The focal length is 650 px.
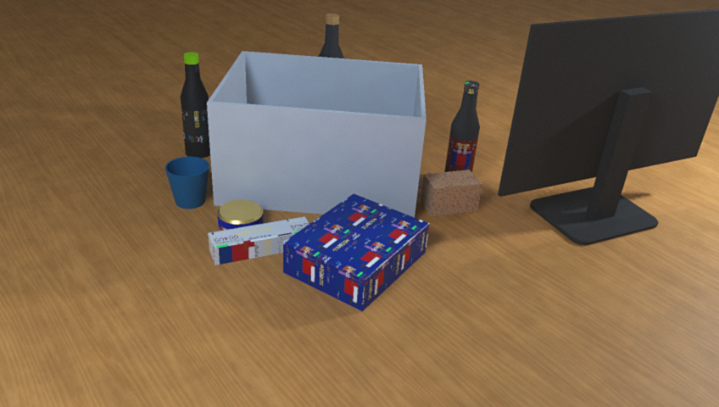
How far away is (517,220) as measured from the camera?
1310 millimetres

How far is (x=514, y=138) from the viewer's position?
1.132 m

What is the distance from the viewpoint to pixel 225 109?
1.182 m

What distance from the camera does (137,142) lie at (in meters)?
1.505

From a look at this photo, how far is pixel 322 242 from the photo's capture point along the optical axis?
1088 mm

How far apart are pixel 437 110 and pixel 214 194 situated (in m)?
0.745

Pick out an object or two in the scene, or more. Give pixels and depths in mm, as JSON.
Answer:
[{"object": "monitor", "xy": [609, 114], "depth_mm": 1204}, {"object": "box", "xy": [450, 192], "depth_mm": 1283}, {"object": "bottle", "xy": [464, 131], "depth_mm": 1334}, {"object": "cup", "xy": [189, 186], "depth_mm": 1238}]

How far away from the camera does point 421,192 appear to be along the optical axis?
4.378 feet

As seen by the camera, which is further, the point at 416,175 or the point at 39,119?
the point at 39,119

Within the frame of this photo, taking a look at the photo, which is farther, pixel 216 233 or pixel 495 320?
pixel 216 233

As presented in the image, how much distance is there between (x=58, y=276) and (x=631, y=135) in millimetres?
1054

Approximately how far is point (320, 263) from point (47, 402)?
17.09 inches

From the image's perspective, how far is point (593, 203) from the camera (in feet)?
4.255

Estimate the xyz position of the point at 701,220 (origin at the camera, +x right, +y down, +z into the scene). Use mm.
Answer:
(714, 36, 1349)

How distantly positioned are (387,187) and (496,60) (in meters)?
1.109

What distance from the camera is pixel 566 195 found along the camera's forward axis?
4.554 ft

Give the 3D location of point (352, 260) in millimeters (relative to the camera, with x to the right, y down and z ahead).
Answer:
(-12, 93, 1048)

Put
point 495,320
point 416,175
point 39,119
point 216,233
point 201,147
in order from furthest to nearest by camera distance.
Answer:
point 39,119, point 201,147, point 416,175, point 216,233, point 495,320
